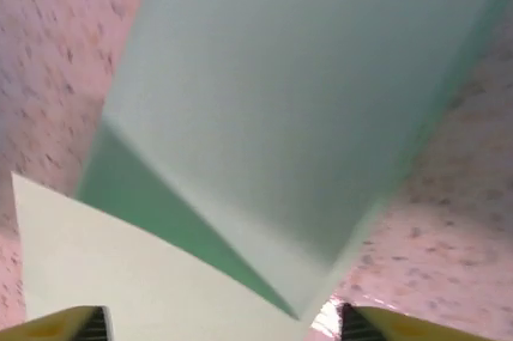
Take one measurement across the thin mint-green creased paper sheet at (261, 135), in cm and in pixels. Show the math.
Actual size ≈ 9.5 cm
Edges: (122, 58), (380, 202)
Apparent size = √((380 − 122)² + (202 − 58)²) = 295 px
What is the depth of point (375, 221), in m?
0.132
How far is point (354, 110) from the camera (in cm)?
13.0
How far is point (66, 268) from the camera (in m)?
0.185
